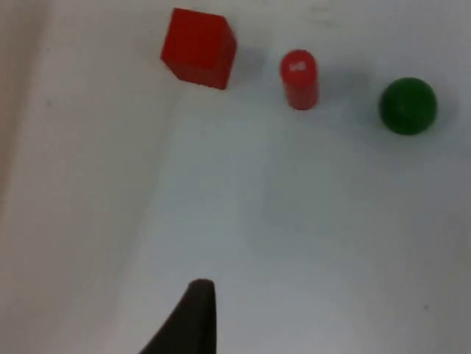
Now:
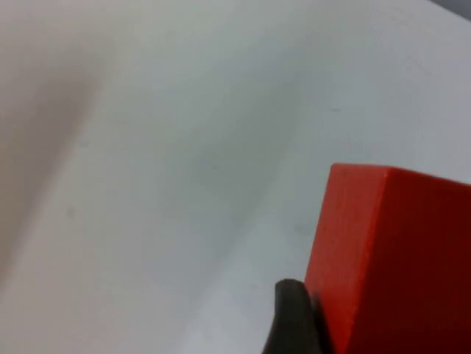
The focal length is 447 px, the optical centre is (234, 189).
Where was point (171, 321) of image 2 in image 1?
[139, 160]
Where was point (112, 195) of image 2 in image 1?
[71, 77]
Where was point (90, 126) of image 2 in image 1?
[43, 32]
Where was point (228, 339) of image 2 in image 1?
[189, 161]
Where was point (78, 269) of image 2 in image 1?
[58, 142]
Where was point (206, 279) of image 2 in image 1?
[160, 120]
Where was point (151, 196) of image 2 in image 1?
[101, 69]
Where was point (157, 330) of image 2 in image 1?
[130, 170]
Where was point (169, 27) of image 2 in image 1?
out of view
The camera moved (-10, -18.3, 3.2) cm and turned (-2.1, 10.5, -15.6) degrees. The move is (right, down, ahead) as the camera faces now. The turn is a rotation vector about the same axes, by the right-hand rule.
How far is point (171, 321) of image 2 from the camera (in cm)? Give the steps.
Match in image 1: (139, 160)
Lens distortion: small
Without the rotation = (139, 160) rotated by (2.1, -10.5, 15.6) degrees = (64, 104)
Disparity in y = 104 - 321 = -217 px
Pixels from centre = 104 - 189 = -85 px
Depth = (focal length × move down - pixels from centre × move ahead) / disparity = (447 × (-18.3) - (-85) × 3.2) / (-217) = (-8180.1 - (-272)) / (-217) = -7908.1 / (-217) = 36.4 cm
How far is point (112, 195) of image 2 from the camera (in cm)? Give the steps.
Match in image 1: (71, 77)
Lens distortion: small
Without the rotation = (71, 77) rotated by (2.1, -10.5, 15.6) degrees = (12, -6)
Disparity in y = -6 - 195 = -201 px
Pixels from centre = -6 - 189 = -195 px
Depth = (focal length × move down - pixels from centre × move ahead) / disparity = (447 × (-18.3) - (-195) × 3.2) / (-201) = (-8180.1 - (-624)) / (-201) = -7556.1 / (-201) = 37.6 cm
